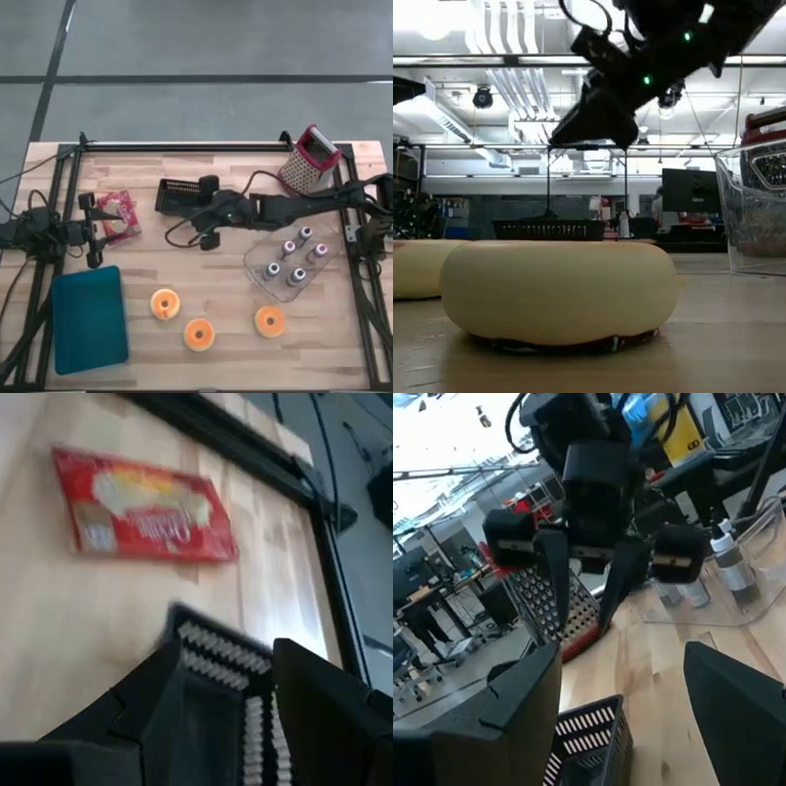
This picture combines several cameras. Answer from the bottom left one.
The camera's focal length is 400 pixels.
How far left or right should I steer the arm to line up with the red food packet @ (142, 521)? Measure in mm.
57 left
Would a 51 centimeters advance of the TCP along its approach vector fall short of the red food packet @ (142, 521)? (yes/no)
No
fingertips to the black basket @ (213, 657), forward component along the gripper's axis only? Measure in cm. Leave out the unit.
14.8
